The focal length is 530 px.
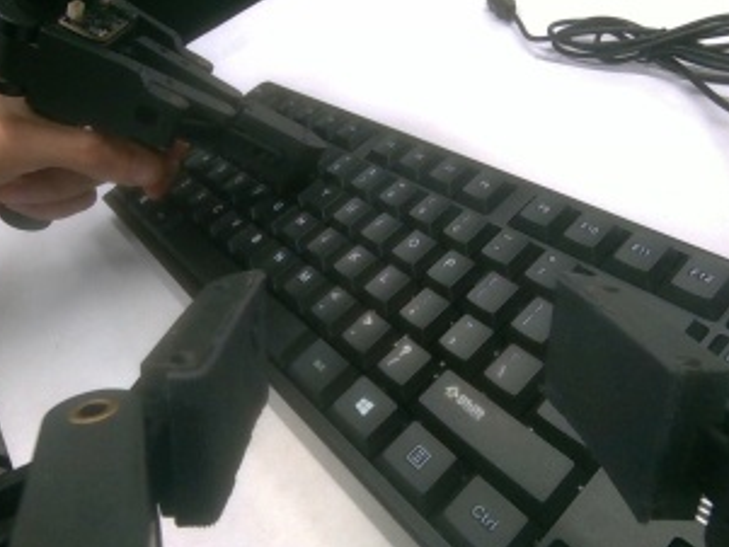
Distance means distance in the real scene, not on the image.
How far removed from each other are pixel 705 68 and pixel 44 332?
1.160 ft

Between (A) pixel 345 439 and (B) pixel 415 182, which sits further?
(B) pixel 415 182

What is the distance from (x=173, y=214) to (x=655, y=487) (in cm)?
24.7

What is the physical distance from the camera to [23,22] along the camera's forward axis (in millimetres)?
175

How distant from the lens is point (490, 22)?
35.8cm

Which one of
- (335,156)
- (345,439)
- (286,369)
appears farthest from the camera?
(335,156)

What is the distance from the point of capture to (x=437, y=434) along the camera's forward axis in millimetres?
156

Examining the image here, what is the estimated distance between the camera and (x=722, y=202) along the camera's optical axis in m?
0.206

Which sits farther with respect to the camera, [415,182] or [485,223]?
[415,182]

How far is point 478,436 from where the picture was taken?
0.148m

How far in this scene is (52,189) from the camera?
9.01 inches

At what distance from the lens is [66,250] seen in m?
0.305

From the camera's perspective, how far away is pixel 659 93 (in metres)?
0.261

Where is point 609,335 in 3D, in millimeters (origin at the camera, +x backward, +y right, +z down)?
(-81, 37, 9)

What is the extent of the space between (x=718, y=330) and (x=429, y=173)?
0.399ft

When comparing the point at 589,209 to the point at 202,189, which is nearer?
the point at 589,209

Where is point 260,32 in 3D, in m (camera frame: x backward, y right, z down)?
(-0.455, -0.091, -0.210)

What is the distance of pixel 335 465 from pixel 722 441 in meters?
0.129

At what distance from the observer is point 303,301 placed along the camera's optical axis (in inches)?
7.92

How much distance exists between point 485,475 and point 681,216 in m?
0.135

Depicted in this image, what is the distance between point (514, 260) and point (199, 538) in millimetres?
141

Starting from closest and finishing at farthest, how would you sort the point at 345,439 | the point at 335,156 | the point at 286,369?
1. the point at 345,439
2. the point at 286,369
3. the point at 335,156

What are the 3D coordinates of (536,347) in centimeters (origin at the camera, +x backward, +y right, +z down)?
(-16.1, 5.3, 2.3)
